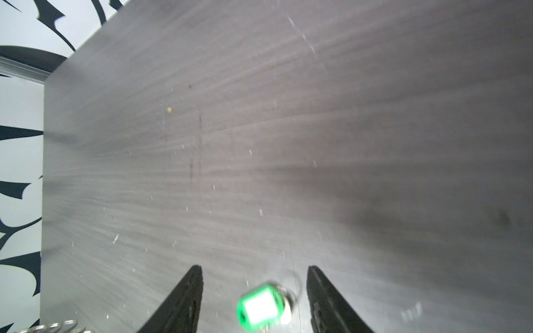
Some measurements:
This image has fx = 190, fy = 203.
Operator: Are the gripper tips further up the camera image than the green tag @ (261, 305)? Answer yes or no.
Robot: Yes
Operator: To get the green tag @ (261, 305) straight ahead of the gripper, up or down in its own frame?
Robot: Down
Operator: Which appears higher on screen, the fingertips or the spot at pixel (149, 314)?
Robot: The fingertips
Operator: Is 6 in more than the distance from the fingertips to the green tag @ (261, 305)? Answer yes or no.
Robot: Yes
